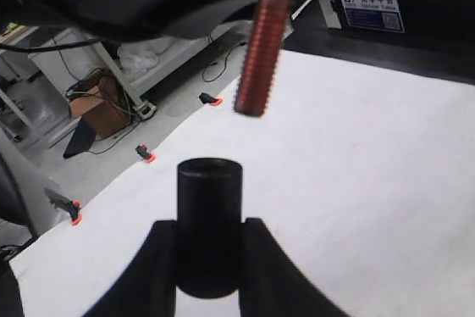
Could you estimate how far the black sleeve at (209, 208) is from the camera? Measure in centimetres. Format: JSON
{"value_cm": 10.7}
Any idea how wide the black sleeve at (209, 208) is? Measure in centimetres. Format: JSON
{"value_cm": 1.7}
